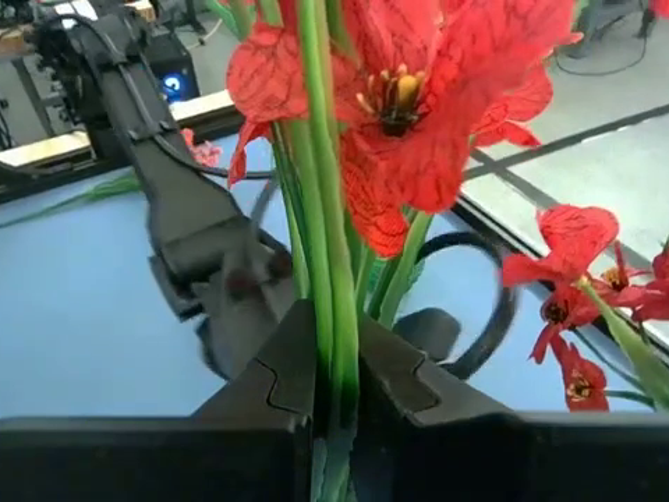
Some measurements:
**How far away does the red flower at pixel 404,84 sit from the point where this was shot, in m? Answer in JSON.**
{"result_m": 0.084}

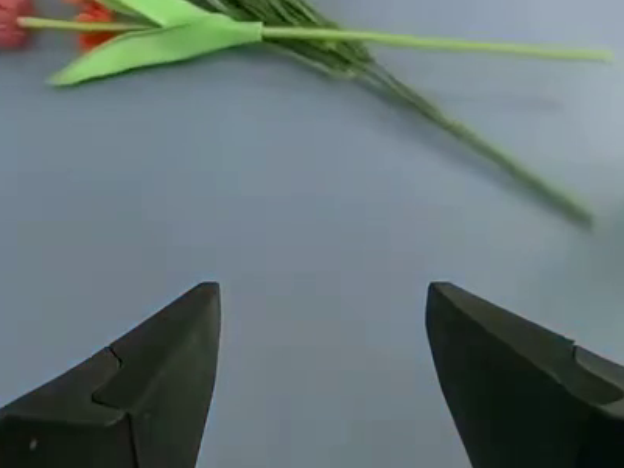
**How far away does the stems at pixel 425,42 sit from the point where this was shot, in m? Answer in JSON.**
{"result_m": 0.264}

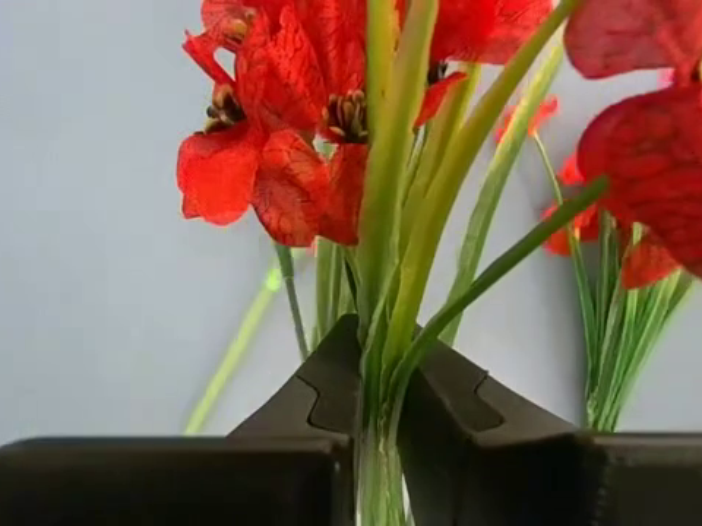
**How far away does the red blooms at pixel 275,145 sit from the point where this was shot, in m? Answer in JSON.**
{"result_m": 0.087}

